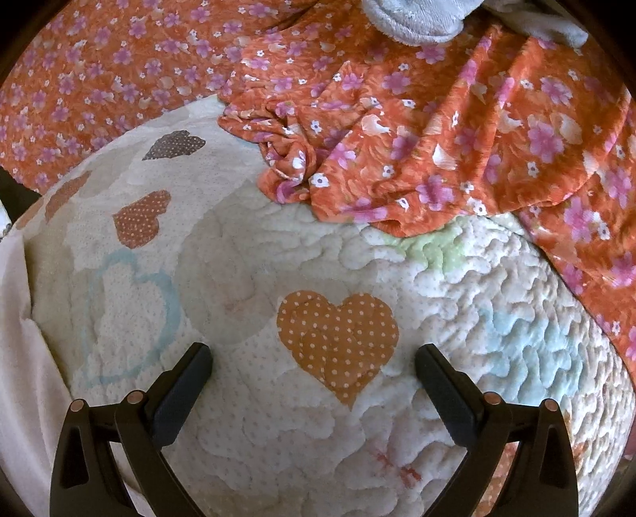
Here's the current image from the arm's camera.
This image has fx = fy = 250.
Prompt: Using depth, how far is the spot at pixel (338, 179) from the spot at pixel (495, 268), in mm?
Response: 122 mm

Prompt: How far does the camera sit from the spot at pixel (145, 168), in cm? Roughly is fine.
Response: 19 cm

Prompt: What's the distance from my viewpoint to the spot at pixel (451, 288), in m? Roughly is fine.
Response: 0.13 m

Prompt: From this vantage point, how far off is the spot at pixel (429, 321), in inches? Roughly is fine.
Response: 5 in

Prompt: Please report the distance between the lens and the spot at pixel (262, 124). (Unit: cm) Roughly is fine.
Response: 20 cm

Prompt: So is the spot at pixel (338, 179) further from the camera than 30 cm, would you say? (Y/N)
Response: N

